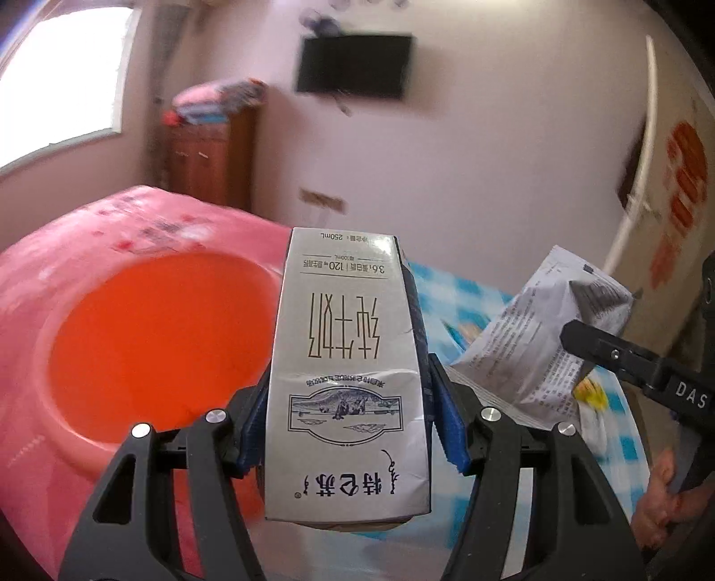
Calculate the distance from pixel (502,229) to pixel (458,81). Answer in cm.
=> roughly 86 cm
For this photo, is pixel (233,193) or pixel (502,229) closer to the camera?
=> It looks like pixel (502,229) is nearer.
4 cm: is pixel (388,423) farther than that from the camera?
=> yes
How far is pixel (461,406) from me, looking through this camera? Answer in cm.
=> Estimated at 8 cm.
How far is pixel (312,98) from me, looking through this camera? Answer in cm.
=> 143 cm, roughly.
